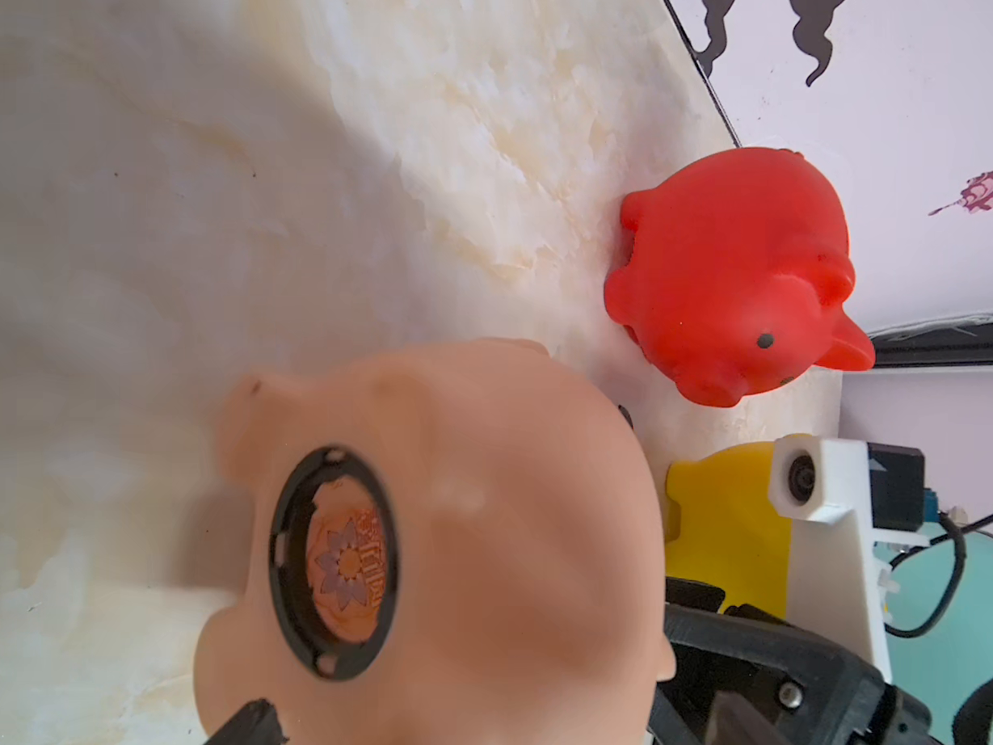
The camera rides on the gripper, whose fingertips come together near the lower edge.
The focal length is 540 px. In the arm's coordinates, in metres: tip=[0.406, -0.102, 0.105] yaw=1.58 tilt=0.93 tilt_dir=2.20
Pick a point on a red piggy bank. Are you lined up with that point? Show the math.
Red piggy bank: pixel (727, 294)
Going straight down, the gripper lands at: (256, 616)
Gap right in the image ≈ 0.176 m
Gap up in the image ≈ 0.106 m
Image right, in the arm's axes = (cos(yaw), sin(yaw)) = (cos(1.58), sin(1.58)) = (-0.009, 1.000)
Image up, in the arm's axes = (-sin(yaw), cos(yaw)) = (-1.000, -0.009)
Move = gap right × image right + gap up × image up = 0.176 × (-0.009, 1.000) + 0.106 × (-1.000, -0.009) = (-0.108, 0.175) m
Target = tip + move = (0.406, -0.102) + (-0.108, 0.175) = (0.298, 0.073) m
Length of the move = √((-0.108)² + 0.175²) = 0.206 m
Lined up (within 0.02 m)? 0.206 ≥ 0.02, so no
